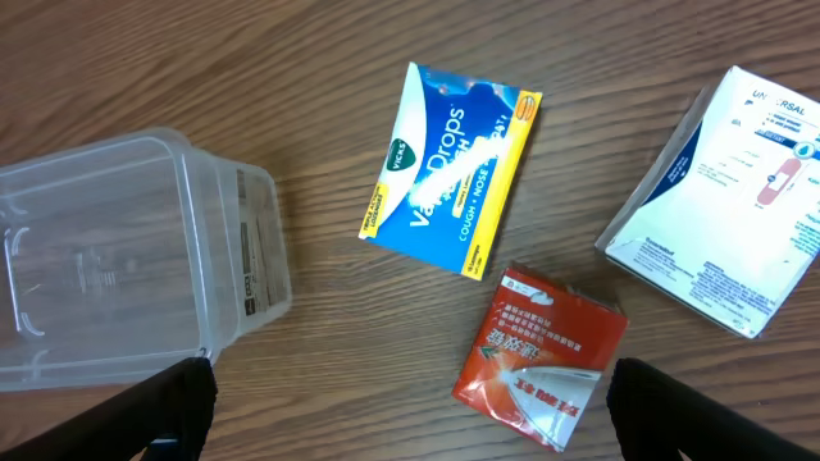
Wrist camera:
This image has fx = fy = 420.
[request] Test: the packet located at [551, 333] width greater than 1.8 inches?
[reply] yep
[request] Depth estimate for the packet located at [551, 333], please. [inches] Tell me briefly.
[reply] 9.2 inches from the camera.
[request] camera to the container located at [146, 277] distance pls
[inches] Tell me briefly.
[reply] Maybe 13.7 inches.
